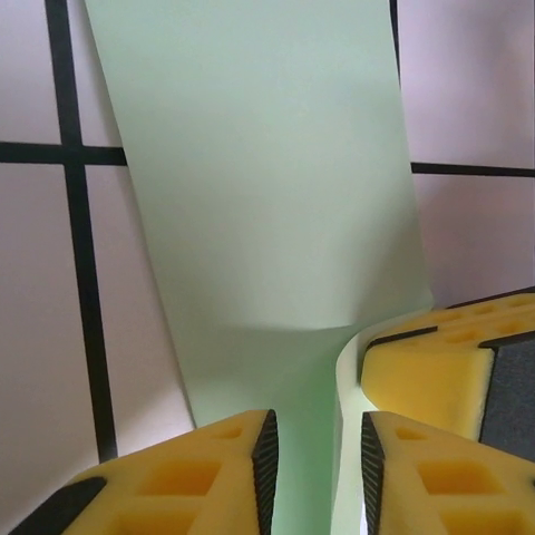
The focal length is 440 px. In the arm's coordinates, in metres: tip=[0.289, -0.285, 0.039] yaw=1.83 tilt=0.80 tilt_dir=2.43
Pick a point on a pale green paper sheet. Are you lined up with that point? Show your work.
Pale green paper sheet: pixel (260, 110)
Where the gripper would land, going straight down: (245, 395)
Error right in the image ≈ 0.004 m
Error up in the image ≈ 0.076 m
Image right, in the arm's axes = (cos(yaw), sin(yaw)) = (cos(1.83), sin(1.83)) = (-0.256, 0.967)
Image up, in the arm's axes = (-sin(yaw), cos(yaw)) = (-0.967, -0.256)
Move = error right × image right + error up × image up = 0.004 × (-0.256, 0.967) + 0.076 × (-0.967, -0.256) = (-0.075, -0.016) m
Goal = tip + move = (0.289, -0.285) + (-0.075, -0.016) = (0.214, -0.301) m
Length of the move = √((-0.075)² + (-0.016)²) = 0.077 m
Lined up (within 0.02 m)? 0.077 ≥ 0.02, so no
